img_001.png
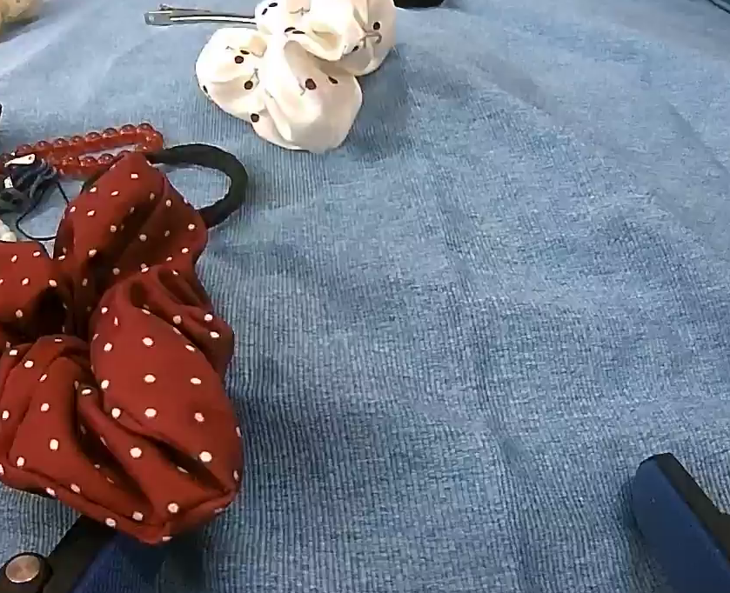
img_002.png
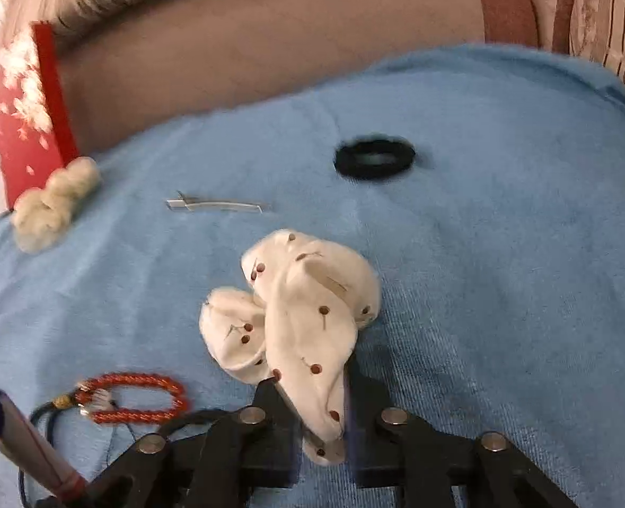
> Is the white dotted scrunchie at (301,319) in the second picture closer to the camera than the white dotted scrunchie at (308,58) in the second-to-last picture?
Yes
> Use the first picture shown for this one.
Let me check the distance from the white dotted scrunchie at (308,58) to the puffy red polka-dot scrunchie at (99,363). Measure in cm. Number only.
10.7
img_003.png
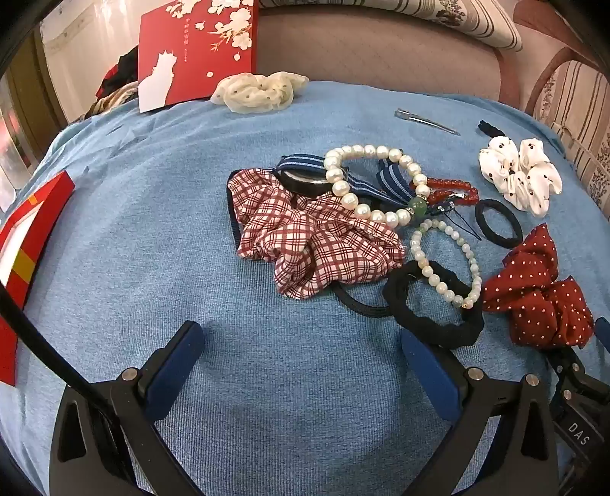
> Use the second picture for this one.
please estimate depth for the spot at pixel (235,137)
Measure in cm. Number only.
28.2
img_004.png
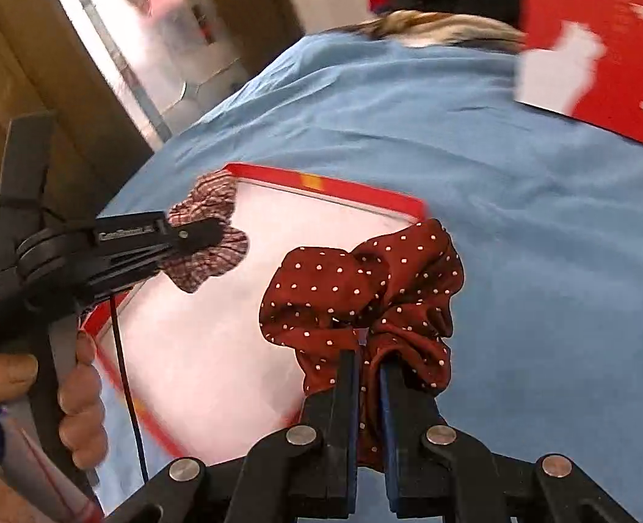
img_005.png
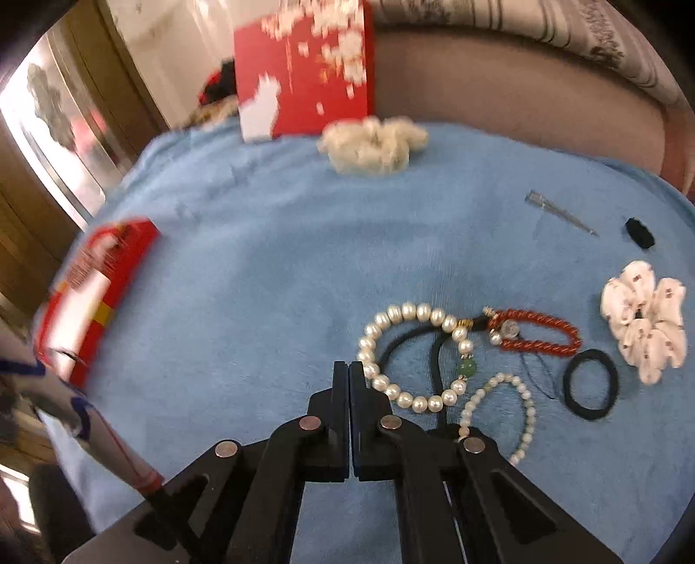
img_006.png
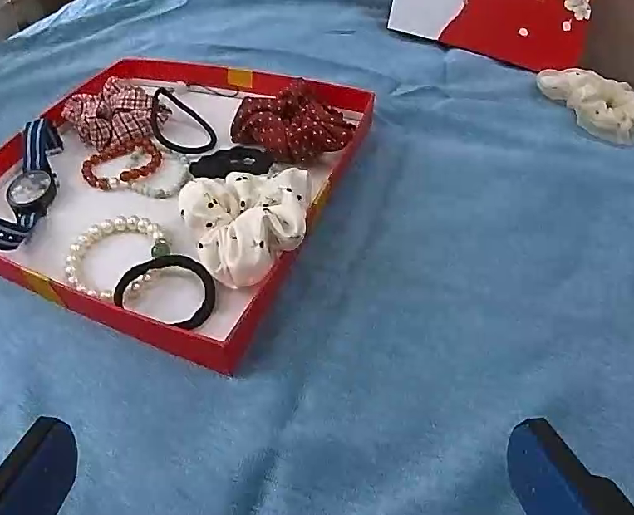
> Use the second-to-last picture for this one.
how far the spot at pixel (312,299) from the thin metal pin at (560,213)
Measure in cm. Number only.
24.8
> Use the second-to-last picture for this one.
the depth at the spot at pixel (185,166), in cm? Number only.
40.9
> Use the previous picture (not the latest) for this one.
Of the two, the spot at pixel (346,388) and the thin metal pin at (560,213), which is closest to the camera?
spot at pixel (346,388)
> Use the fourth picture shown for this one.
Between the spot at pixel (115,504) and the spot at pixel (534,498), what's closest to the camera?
spot at pixel (534,498)
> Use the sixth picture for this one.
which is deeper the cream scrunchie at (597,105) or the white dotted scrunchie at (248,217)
cream scrunchie
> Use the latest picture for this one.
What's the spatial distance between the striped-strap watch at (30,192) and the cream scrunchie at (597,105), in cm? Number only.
51.3
